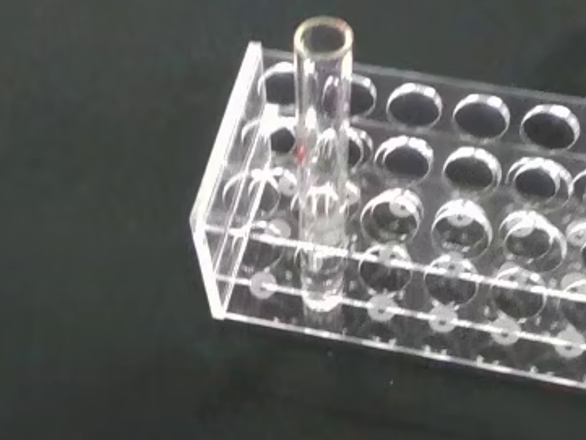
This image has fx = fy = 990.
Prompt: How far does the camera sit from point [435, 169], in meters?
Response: I'd say 0.356 m.

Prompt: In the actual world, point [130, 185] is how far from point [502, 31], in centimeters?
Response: Just about 18.7 cm.

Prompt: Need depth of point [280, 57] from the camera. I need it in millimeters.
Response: Depth: 370 mm.

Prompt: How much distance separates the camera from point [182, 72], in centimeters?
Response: Around 45.7 cm.

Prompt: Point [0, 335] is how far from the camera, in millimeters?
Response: Roughly 389 mm.

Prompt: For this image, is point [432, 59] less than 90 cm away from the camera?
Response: Yes

